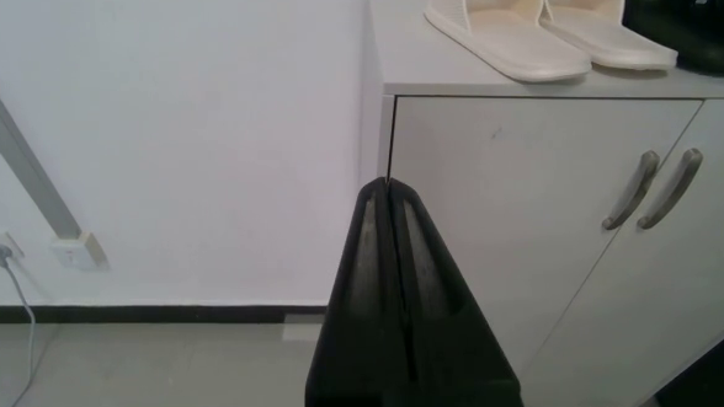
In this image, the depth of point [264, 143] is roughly 21 in.
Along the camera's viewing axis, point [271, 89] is 20 in out.
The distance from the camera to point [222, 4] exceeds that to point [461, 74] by 7 in.
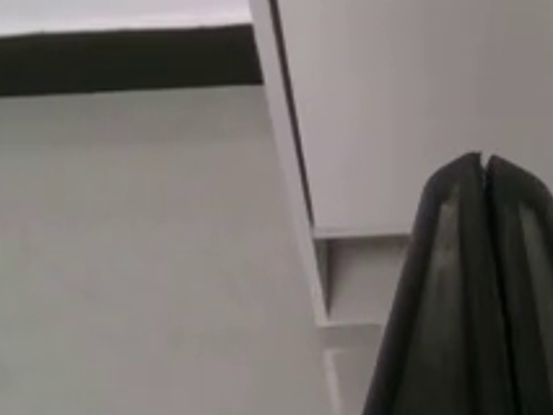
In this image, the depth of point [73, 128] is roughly 26 in.
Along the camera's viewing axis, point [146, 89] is 26 in out.
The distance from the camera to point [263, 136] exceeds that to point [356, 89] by 10 in.
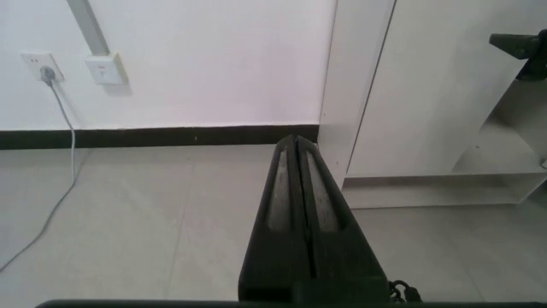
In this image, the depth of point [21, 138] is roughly 26 in.
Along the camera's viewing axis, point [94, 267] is 20 in out.
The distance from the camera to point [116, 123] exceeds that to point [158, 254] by 5 in.
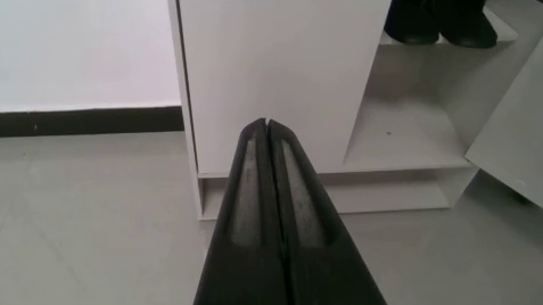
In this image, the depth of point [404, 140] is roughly 22 in.
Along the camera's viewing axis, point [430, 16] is 18 in out.
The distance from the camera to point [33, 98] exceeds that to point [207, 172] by 4 in.
